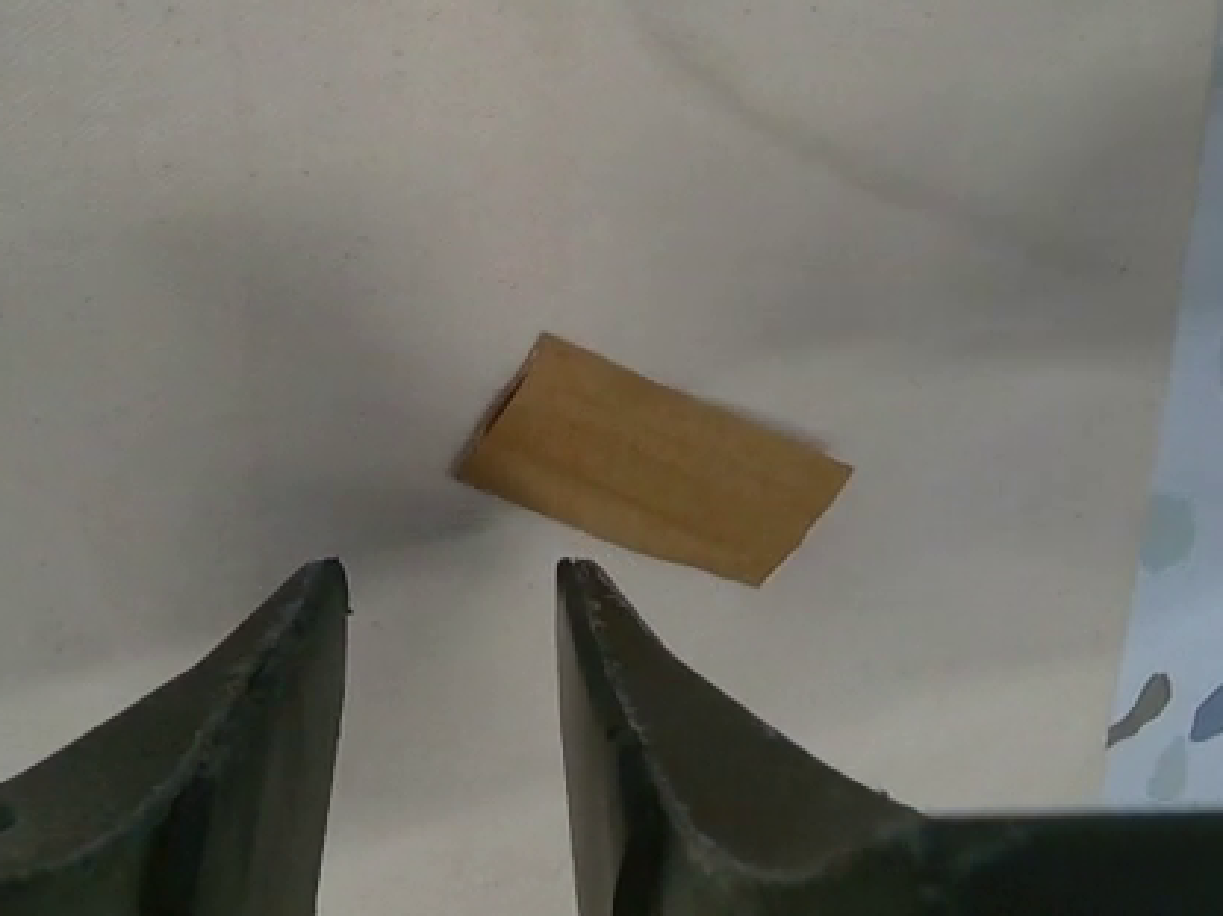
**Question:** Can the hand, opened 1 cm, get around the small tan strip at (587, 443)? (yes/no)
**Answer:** no

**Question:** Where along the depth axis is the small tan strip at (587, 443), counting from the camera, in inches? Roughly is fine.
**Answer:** It's roughly 6 in from the lens.

